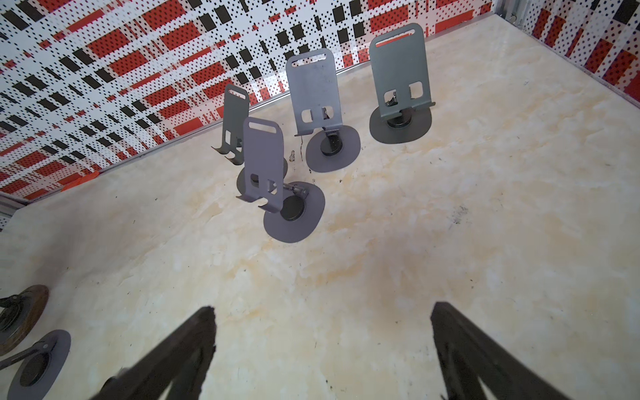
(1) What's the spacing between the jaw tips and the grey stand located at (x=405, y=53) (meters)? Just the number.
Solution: 0.262
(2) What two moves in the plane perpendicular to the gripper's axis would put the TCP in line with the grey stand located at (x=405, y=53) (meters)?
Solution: right by 0.092, up by 0.107
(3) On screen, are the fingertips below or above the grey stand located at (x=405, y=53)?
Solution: below
